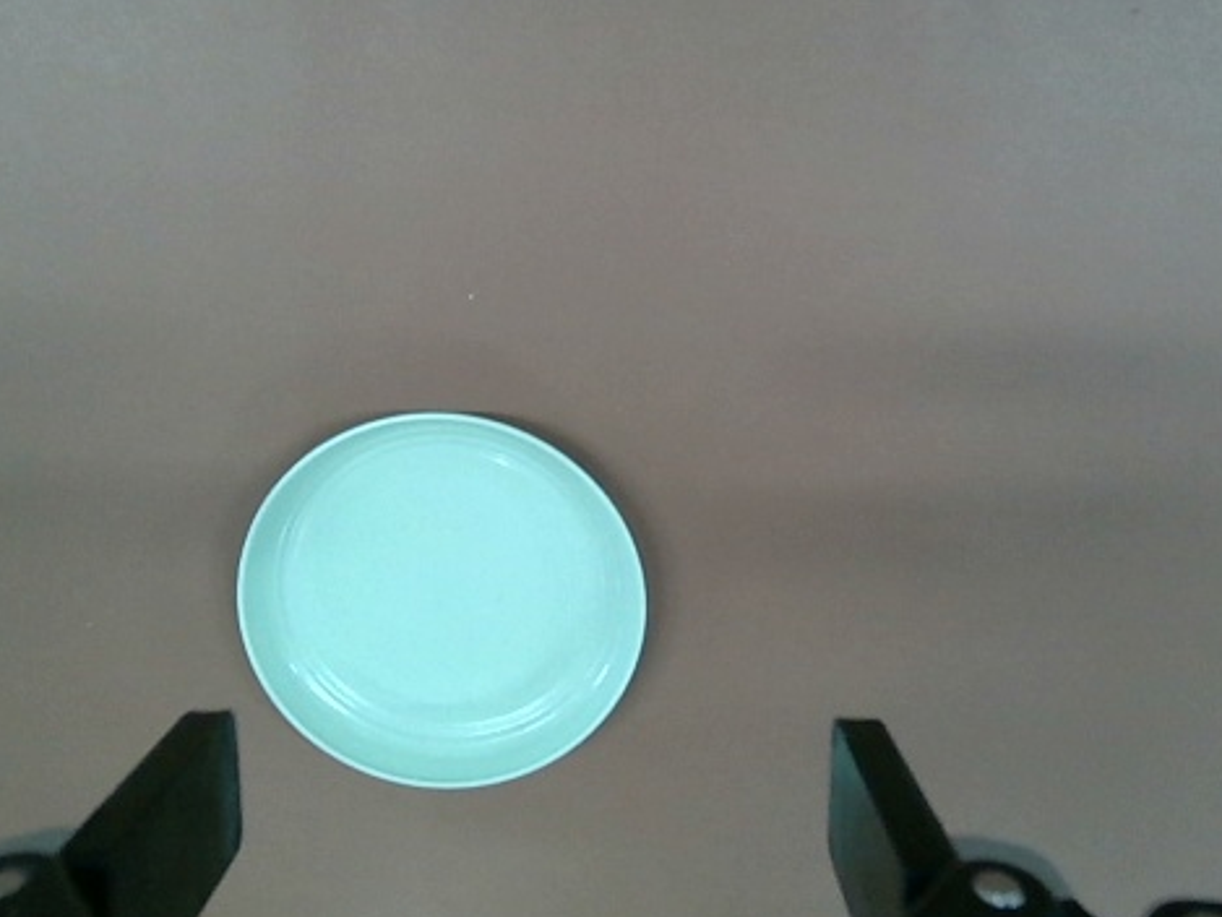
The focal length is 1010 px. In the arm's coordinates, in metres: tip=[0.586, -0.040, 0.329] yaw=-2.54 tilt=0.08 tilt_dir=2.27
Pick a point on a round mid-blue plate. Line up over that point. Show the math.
Round mid-blue plate: pixel (439, 571)
Where the gripper would land: (575, 364)
Offset right in the picture ≈ -0.070 m
Offset up in the picture ≈ -0.104 m
Picture right, in the arm's axes = (cos(yaw), sin(yaw)) = (cos(-2.54), sin(-2.54)) = (-0.824, -0.566)
Picture up, in the arm's axes = (-sin(yaw), cos(yaw)) = (0.566, -0.824)
Move = offset right × picture right + offset up × picture up = -0.070 × (-0.824, -0.566) + (-0.104) × (0.566, -0.824) = (-0.001, 0.125) m
Goal = tip + move = (0.586, -0.040) + (-0.001, 0.125) = (0.585, 0.085) m
Distance to move = √((-0.001)² + 0.125²) = 0.125 m
Lined up already (within 0.02 m)? 0.125 ≥ 0.02, so no
